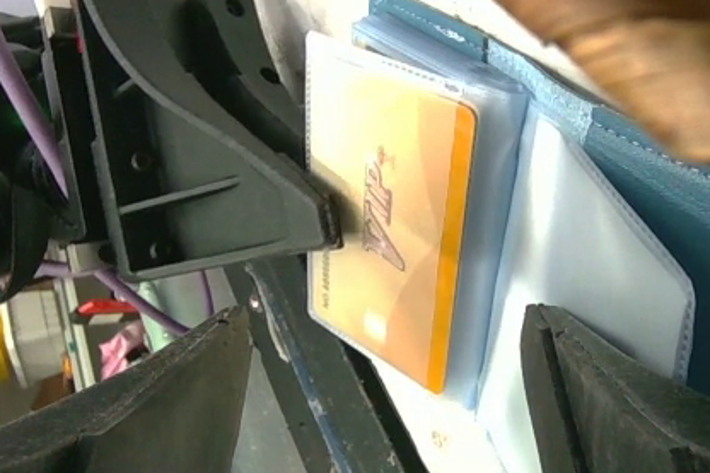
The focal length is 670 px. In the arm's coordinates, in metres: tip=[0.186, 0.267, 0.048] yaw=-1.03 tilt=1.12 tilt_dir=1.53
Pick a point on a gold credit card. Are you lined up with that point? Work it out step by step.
Gold credit card: pixel (388, 128)
Going straight down, the gripper lands at: (481, 297)
Error right in the image ≈ -0.023 m
Error up in the image ≈ 0.038 m
Image right, in the arm's axes = (cos(yaw), sin(yaw)) = (cos(-1.03), sin(-1.03)) = (0.515, -0.857)
Image up, in the arm's axes = (-sin(yaw), cos(yaw)) = (0.857, 0.515)
Move = error right × image right + error up × image up = -0.023 × (0.515, -0.857) + 0.038 × (0.857, 0.515) = (0.021, 0.039) m
Target = tip + move = (0.186, 0.267) + (0.021, 0.039) = (0.207, 0.306) m
Length of the move = √(0.021² + 0.039²) = 0.044 m
Lined up (within 0.02 m)? 0.044 ≥ 0.02, so no
